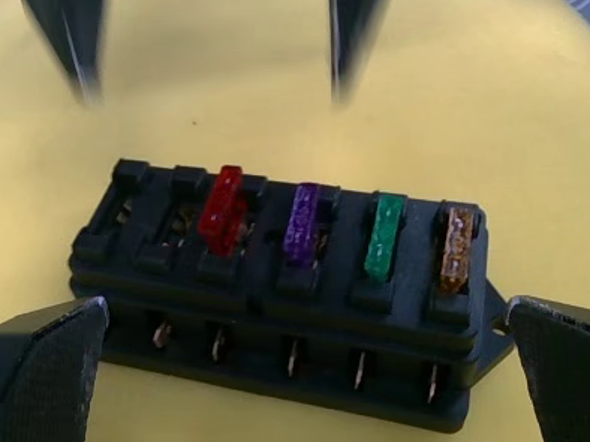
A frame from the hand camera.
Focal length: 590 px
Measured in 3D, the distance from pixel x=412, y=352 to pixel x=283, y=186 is 2.1 in.
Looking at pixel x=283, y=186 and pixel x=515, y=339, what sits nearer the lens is pixel x=515, y=339.
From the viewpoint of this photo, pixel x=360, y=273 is 5.4 in away.
